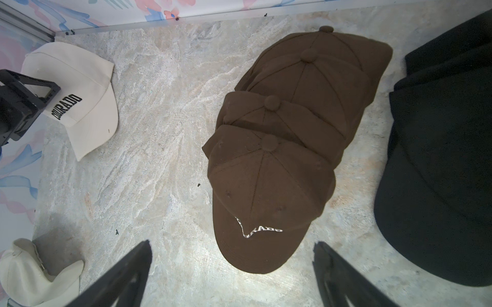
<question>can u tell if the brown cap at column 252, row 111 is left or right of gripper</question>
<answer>Right.</answer>
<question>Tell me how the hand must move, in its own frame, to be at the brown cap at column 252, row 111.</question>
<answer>1.6 cm right; 4.4 cm up; 11.9 cm forward.</answer>
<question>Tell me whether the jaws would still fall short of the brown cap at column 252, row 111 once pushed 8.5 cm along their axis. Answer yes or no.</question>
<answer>Yes.</answer>
